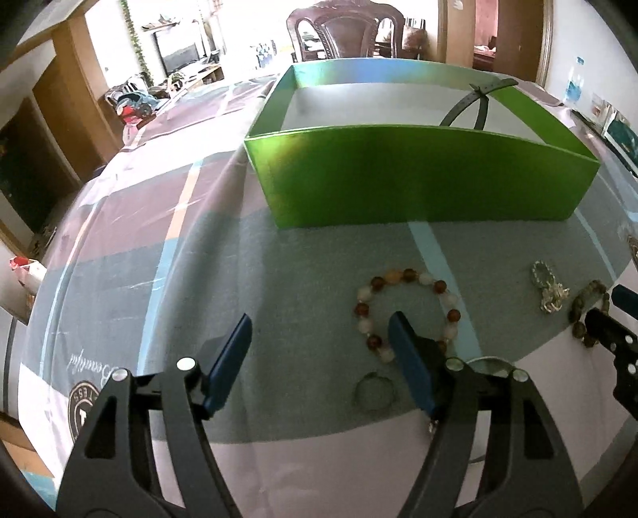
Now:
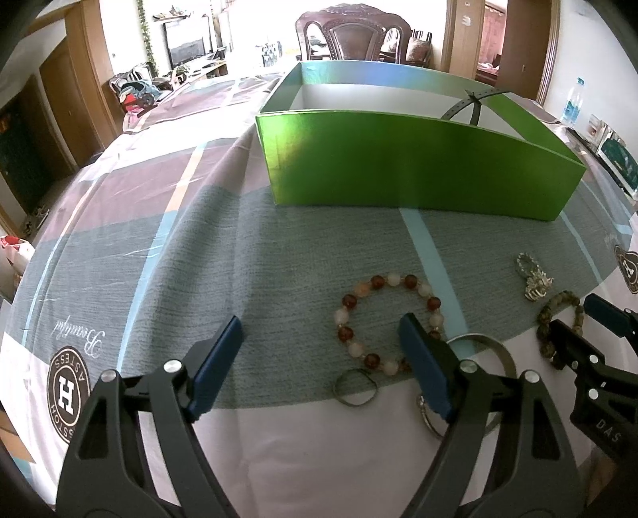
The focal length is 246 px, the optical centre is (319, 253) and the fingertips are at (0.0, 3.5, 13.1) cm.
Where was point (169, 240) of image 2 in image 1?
[171, 273]
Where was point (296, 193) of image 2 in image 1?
[296, 215]
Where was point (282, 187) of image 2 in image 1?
[281, 210]
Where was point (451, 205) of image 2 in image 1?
[462, 215]
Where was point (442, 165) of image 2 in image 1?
[450, 175]
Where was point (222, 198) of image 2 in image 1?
[221, 223]
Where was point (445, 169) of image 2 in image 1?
[453, 179]
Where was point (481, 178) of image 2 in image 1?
[491, 185]
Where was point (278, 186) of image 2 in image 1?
[276, 209]
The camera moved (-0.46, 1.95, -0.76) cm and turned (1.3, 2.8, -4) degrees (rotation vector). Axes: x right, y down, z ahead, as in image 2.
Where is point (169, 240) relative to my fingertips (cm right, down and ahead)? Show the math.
Same point in image 1: (171, 273)
Lens distortion: too large to triangulate
Estimated depth ≈ 14.9 cm
Right of the camera ≈ -10.5 cm
Down from the camera ≈ -0.9 cm
Offset = (right, down, depth) − fingertips = (-10.5, -0.9, 14.9) − (0.0, 3.5, 13.1) = (-10.5, -4.4, 1.8) cm
Between the fingers? no
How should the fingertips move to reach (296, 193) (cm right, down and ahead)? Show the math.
Same point in image 1: (296, 215)
Lens distortion: small
Corrected for the turn = (296, 215) rotated by (-1.3, -2.8, 4) degrees = (286, 219)
Disparity in y = 219 − 193 = 26 px
Pixels from centre = 219 − 253 = -34 px
Depth = (focal length × move down − pixels from centre × move ahead) ÷ disparity = (246 × 1.95 − (-34) × (-0.76)) ÷ 26 = (479.7 − 25.84) ÷ 26 = 453.86 ÷ 26 = 17.5 cm
Right of the camera = (x − centre x) × depth ÷ focal length = (296 − 319) × 17.5 ÷ 246 = -1.6 cm
Down from the camera = (y − centre y) × depth ÷ focal length = (193 − 253) × 17.5 ÷ 246 = -4.3 cm
Offset = (right, down, depth) − fingertips = (-1.6, -4.3, 17.5) − (0.0, 3.5, 13.1) = (-1.6, -7.8, 4.4) cm
Between the fingers? no
